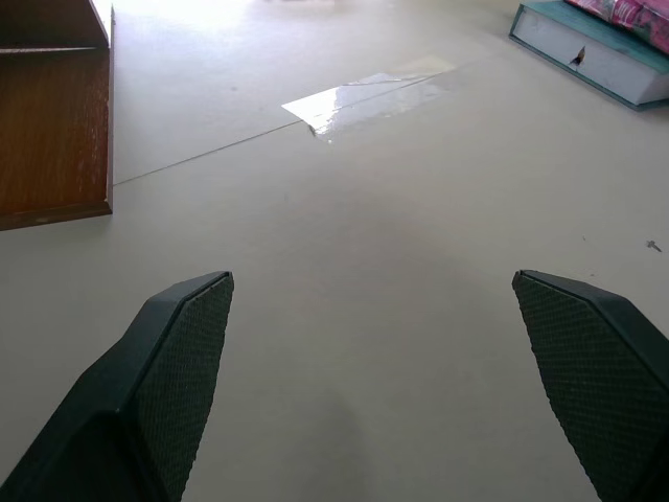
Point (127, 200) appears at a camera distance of 20.1 cm.
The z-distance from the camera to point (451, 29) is 40.3 cm.
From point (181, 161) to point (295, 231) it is 8.2 cm.
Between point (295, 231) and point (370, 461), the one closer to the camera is point (370, 461).
